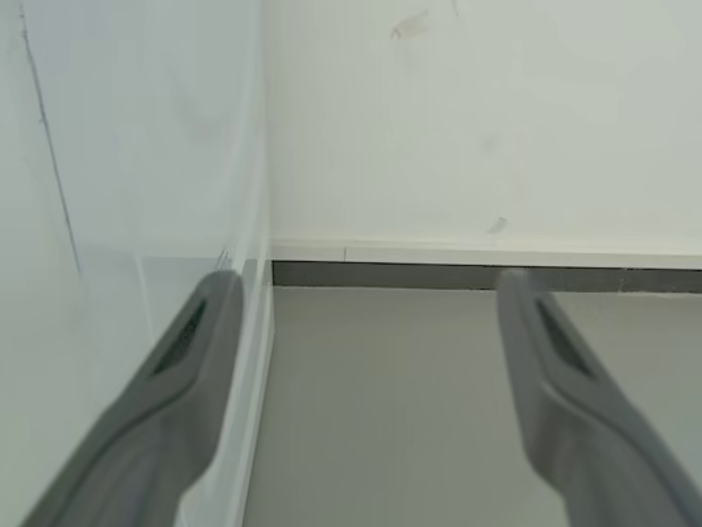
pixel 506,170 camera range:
0.882 m.
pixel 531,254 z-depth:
0.933 m.
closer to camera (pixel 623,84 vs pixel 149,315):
Pixel 149,315.
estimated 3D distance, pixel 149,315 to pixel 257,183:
0.398 m.
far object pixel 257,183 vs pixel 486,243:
Pixel 486,243.
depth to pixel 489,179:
0.889 m.
